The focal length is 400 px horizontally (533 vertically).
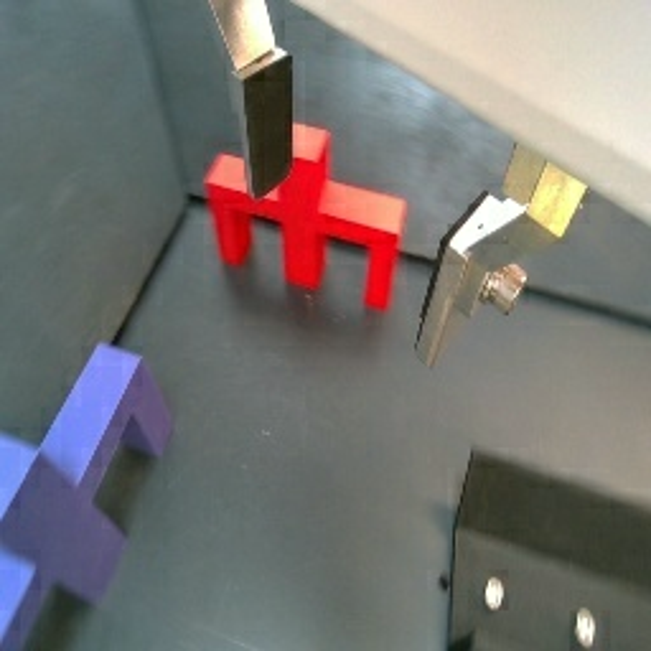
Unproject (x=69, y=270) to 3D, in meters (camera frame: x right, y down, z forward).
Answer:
(-0.189, -0.033, 0.301)

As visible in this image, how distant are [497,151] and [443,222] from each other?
0.203ft

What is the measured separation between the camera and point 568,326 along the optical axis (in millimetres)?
334

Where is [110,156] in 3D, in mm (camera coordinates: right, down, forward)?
(-179, -112, 342)

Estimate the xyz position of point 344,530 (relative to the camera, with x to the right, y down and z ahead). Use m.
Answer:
(0.017, 0.098, 0.258)

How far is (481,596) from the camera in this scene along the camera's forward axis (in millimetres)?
234

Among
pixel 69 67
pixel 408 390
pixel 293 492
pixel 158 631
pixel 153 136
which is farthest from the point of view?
pixel 153 136

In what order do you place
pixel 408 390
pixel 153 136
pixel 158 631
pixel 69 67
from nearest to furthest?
pixel 158 631, pixel 408 390, pixel 69 67, pixel 153 136

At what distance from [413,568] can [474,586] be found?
0.036 metres

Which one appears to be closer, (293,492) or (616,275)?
(293,492)

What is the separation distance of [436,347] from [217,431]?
198 mm

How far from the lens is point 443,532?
257mm

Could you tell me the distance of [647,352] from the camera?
323 mm

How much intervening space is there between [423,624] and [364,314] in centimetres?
17.7

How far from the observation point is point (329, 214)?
0.980 ft

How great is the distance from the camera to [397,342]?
12.86 inches

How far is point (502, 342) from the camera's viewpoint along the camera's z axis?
1.073 ft

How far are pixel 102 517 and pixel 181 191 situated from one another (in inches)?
9.68

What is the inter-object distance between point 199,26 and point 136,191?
13.9 cm

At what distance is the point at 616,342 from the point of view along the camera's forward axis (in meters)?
0.328

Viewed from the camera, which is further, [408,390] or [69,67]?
[69,67]

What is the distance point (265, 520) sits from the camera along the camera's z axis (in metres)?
0.260

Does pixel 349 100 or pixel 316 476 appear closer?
pixel 316 476
